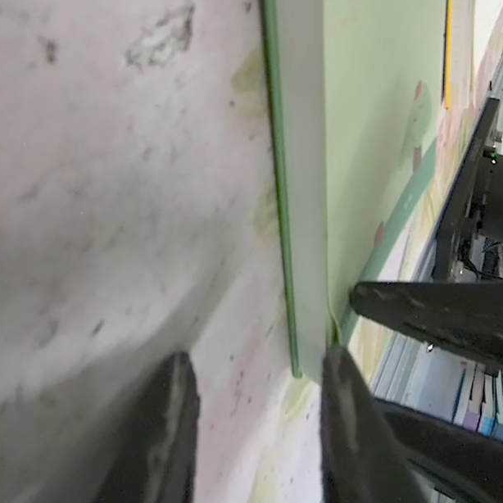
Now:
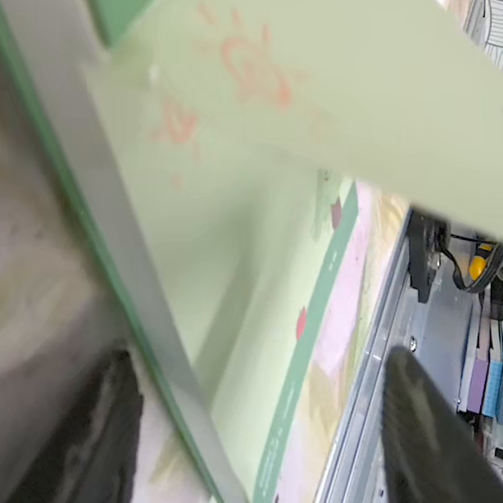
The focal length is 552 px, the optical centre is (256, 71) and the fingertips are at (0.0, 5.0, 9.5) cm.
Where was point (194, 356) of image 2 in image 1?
[330, 200]
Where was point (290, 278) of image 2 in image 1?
[383, 191]
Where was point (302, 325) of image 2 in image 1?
[379, 236]
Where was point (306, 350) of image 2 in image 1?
[380, 260]
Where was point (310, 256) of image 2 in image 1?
[396, 182]
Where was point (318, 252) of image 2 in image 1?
[400, 183]
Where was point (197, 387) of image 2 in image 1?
[325, 225]
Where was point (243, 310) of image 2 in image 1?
[357, 191]
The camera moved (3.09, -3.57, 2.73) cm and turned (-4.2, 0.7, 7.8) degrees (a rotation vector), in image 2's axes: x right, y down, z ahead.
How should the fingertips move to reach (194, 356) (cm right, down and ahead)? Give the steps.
Same point in image 1: (330, 200)
Lens distortion: small
Corrected for the turn = (330, 200) rotated by (4.2, -0.7, -7.8) degrees = (336, 147)
Disparity in y = 147 − 356 = -209 px
Pixels from centre = 147 − 71 = 76 px
Depth = (focal length × move down − pixels from centre × move ahead) ÷ disparity = (552 × (-3.57) − 76 × 2.73) ÷ (-209) = (-1970.64 − 207.48) ÷ (-209) = -2178.12 ÷ (-209) = 10.4 cm
Right of the camera ≈ -1.2 cm
Down from the camera ≈ 5.1 cm
From the fingertips = (right, down, depth) − fingertips = (-1.2, 5.1, 10.4) − (0.0, 5.0, 9.5) = (-1.2, 0.1, 0.9) cm
Would the fingertips close on that exact spot? maybe
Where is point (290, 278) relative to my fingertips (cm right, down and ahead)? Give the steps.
Same point in image 1: (383, 191)
Lens distortion: small
Corrected for the turn = (383, 191) rotated by (4.2, -0.7, -7.8) degrees = (387, 132)
Disparity in y = 132 − 278 = -146 px
Pixels from centre = 132 − 71 = 61 px
Depth = (focal length × move down − pixels from centre × move ahead) ÷ disparity = (552 × (-3.57) − 61 × 2.73) ÷ (-146) = (-1970.64 − 166.53) ÷ (-146) = -2137.17 ÷ (-146) = 14.6 cm
Right of the camera ≈ 0.9 cm
Down from the camera ≈ 5.2 cm
From the fingertips = (right, down, depth) − fingertips = (0.9, 5.2, 14.6) − (0.0, 5.0, 9.5) = (0.9, 0.2, 5.1) cm
Would the fingertips close on that exact spot? no
